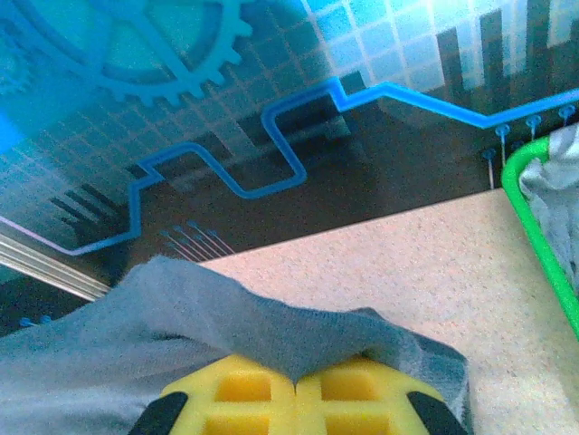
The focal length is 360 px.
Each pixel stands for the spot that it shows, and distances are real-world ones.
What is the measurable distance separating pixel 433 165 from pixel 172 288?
0.510m

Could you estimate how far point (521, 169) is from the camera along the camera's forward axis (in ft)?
1.553

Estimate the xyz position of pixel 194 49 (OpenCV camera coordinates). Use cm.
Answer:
(-11.1, -19.7, 40.4)

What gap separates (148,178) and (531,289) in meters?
0.593

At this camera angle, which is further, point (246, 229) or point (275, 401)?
point (246, 229)

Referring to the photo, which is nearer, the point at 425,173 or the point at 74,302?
the point at 425,173

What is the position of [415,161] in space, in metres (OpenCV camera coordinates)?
(0.188, -0.089, 0.533)

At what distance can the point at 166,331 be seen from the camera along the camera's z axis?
104 millimetres

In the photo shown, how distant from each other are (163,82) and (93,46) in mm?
82

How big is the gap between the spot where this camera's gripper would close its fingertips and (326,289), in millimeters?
533

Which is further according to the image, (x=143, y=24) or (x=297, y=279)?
(x=297, y=279)

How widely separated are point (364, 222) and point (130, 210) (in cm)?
43.5

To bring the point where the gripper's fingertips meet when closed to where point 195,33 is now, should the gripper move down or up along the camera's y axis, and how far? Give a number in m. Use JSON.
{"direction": "up", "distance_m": 0.242}

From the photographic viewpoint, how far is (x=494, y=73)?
0.414 m

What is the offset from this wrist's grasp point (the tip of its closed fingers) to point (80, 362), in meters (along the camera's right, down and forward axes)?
(-0.063, 0.006, 0.009)

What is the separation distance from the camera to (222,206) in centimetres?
63.5

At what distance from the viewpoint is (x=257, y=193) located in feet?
1.982

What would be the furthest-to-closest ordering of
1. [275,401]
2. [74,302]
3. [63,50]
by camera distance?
[74,302], [63,50], [275,401]

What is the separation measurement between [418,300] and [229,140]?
368mm

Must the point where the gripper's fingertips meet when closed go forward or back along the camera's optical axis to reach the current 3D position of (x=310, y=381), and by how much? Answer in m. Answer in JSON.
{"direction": "back", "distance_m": 0.026}

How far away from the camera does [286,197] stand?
2.001ft

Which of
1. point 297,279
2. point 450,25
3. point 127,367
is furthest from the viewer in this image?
point 297,279

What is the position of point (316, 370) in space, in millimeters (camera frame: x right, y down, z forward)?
(5, 30, 71)

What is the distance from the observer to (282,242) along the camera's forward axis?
719mm

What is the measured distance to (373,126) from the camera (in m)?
0.483

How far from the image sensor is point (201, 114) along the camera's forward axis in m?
0.478

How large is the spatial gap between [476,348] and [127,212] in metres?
0.615
